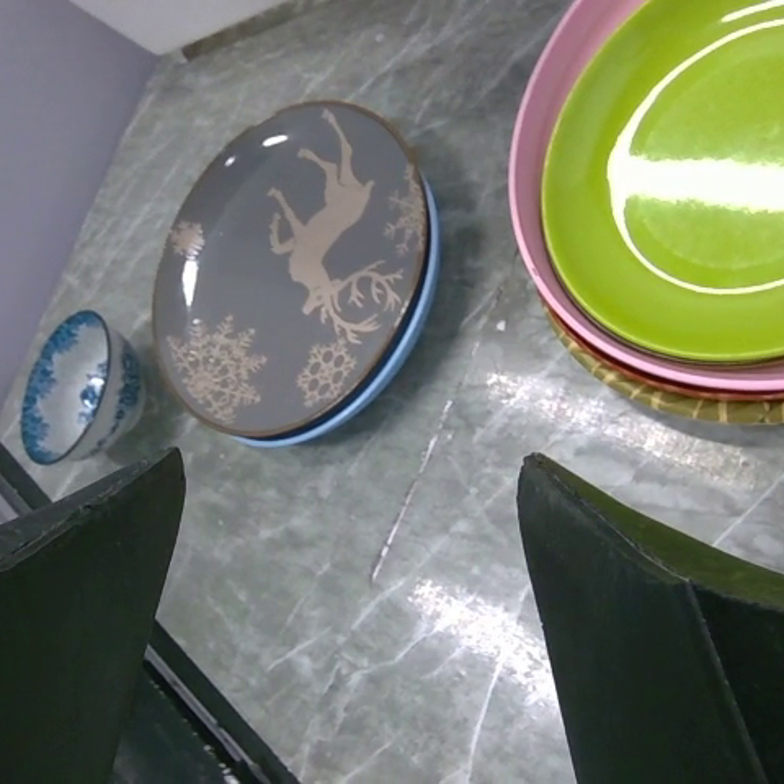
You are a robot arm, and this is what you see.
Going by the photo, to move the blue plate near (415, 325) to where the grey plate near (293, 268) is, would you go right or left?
Left.
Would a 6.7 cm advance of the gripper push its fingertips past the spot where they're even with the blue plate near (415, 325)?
No.
